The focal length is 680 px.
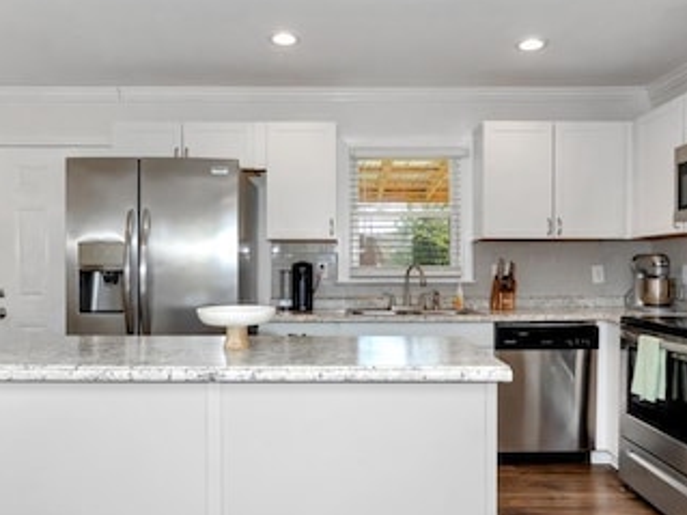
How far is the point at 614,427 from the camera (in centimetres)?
386

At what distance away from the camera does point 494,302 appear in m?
4.44

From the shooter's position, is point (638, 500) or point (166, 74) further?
point (166, 74)

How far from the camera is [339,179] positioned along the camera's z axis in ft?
14.9

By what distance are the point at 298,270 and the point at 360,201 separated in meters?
0.67

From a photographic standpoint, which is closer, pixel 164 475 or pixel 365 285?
pixel 164 475

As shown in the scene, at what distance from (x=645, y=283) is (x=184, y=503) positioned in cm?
341

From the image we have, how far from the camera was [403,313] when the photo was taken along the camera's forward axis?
406 cm

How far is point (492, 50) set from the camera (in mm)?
3717

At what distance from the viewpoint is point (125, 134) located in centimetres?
428

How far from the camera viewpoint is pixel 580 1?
307 centimetres

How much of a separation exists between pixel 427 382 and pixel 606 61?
293 cm

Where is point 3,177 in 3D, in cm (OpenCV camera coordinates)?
(-227, -52, 461)

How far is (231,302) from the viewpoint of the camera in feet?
12.0

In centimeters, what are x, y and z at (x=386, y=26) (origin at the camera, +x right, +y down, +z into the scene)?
(21, -112, 338)

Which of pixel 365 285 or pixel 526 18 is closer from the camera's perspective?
pixel 526 18

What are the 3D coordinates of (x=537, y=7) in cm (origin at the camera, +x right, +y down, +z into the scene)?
(89, -113, 313)

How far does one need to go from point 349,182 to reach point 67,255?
1841 mm

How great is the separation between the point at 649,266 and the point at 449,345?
8.63 ft

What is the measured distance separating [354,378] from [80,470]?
2.49 feet

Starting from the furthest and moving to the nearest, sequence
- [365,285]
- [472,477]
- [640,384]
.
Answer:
[365,285] > [640,384] > [472,477]

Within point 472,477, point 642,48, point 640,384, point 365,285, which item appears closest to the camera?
point 472,477

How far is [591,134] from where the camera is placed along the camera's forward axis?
13.8 feet
